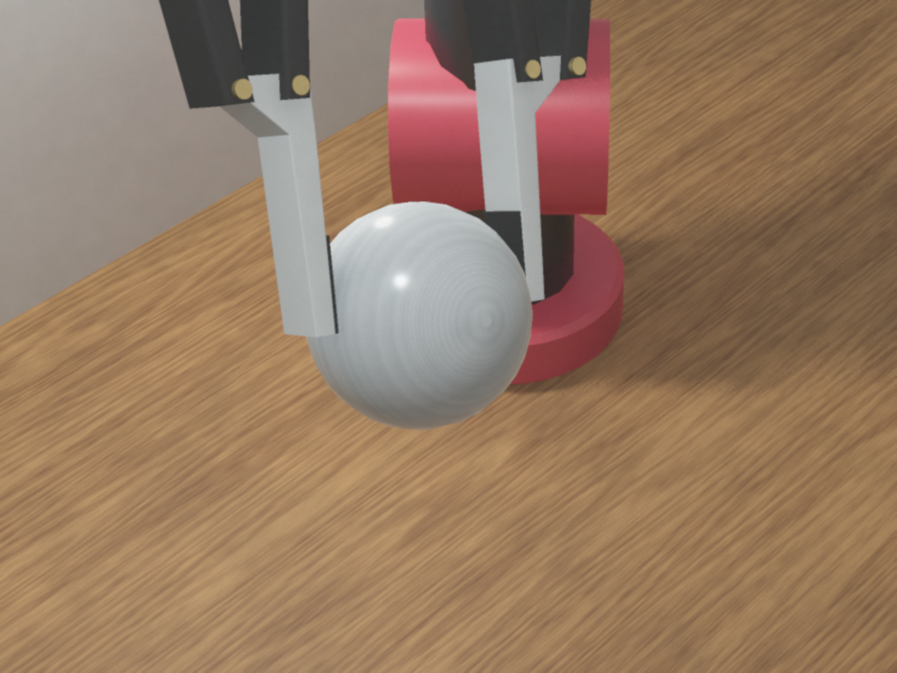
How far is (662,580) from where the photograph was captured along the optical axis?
2.791 ft

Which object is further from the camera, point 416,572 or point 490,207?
point 416,572

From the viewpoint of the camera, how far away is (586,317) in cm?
95.3

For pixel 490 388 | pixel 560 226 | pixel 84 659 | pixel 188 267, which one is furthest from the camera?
pixel 188 267

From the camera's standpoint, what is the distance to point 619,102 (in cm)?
117.8

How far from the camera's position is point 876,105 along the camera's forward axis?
116.4cm

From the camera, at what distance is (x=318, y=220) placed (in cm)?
40.6

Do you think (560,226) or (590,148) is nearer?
(590,148)

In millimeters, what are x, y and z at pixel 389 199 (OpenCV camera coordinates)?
(-38, -87, 1102)

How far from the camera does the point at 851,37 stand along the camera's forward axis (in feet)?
4.038

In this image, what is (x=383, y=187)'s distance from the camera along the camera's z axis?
1112 mm

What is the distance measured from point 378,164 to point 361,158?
1.4 centimetres

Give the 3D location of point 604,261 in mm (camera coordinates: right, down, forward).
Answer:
(89, -43, 989)

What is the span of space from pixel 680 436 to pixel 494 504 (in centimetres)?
11.0

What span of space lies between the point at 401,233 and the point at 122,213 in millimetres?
667

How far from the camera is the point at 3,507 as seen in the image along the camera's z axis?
905mm

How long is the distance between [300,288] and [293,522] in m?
0.494

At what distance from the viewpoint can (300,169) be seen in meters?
0.402

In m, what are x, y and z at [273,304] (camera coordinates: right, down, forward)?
(-0.103, -0.019, 1.025)

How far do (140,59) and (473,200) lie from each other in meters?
0.235

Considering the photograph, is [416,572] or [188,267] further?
[188,267]

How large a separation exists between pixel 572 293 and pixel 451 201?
103 millimetres

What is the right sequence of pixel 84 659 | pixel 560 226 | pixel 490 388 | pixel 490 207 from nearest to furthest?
pixel 490 388 → pixel 490 207 → pixel 84 659 → pixel 560 226
